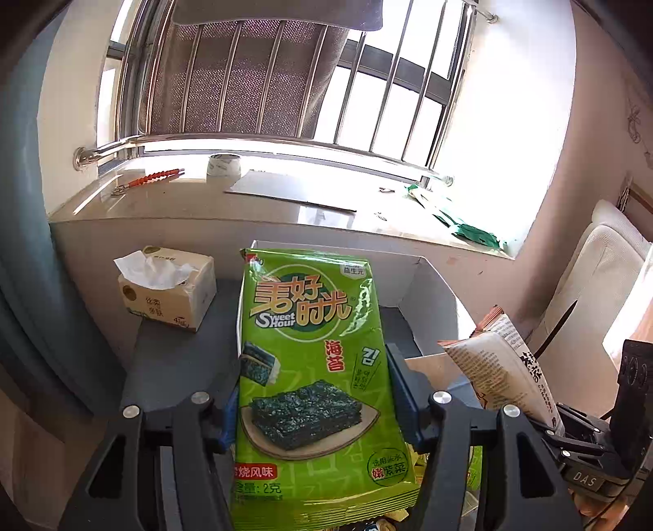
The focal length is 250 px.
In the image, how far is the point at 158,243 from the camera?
363 mm

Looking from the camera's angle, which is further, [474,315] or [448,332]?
[474,315]

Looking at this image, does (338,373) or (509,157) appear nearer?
(338,373)

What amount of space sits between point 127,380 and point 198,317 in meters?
0.142

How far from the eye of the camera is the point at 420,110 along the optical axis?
2.229ft

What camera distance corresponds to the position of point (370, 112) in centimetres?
67.5

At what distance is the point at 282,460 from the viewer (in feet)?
0.245

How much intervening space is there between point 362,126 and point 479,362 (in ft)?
2.629

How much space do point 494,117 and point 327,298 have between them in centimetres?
95.3

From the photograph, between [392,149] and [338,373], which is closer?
[338,373]

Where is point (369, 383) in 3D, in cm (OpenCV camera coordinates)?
(2.0, 4.1, 9.7)

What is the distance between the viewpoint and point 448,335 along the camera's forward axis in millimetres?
334

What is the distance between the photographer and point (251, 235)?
0.401 m

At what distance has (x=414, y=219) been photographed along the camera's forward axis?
0.585 m

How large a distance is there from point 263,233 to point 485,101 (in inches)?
36.58

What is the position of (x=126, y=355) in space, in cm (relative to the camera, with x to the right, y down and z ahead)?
(-54.3, 20.1, 52.3)

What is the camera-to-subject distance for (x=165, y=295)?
0.946 feet

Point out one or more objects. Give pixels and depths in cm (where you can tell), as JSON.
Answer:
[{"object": "tissue pack", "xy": [171, 290], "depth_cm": 28.5}, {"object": "tape roll", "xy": [222, 165], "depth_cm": 54.9}, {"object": "white open box", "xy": [428, 286], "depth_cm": 39.4}, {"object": "white bag", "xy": [502, 359]}, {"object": "windowsill", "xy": [163, 204], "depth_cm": 38.5}, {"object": "green seaweed packet", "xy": [310, 326], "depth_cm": 10.6}]
